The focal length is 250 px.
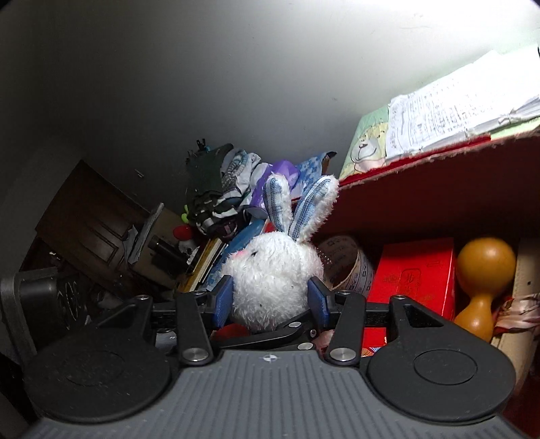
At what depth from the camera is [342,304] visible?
0.096m

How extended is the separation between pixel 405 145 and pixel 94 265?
2596mm

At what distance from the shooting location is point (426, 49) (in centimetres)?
33.8

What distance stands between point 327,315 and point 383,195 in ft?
0.439

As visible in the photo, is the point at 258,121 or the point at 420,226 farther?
the point at 258,121

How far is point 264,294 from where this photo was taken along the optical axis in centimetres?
13.8

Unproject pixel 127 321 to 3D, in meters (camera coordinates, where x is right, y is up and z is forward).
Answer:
(-0.050, -0.035, 0.072)

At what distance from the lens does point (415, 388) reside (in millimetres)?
40

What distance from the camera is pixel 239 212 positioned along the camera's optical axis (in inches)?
29.14

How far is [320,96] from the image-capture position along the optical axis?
1.864 feet

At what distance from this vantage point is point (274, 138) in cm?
77.0

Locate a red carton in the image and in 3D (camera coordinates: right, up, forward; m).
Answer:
(412, 274), at (0.121, -0.046, 0.191)

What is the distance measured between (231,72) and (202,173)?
1.042ft

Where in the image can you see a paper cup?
(351, 267)

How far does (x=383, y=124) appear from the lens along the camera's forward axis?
1.489ft

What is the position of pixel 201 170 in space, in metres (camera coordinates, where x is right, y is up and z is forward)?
(-0.218, 0.155, 0.756)

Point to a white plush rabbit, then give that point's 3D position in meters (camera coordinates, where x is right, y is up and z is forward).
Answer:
[273,274], at (0.001, -0.031, 0.143)

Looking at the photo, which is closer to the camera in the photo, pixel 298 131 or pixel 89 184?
pixel 298 131

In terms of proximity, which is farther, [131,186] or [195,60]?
[131,186]

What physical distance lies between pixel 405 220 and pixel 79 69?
1438 mm
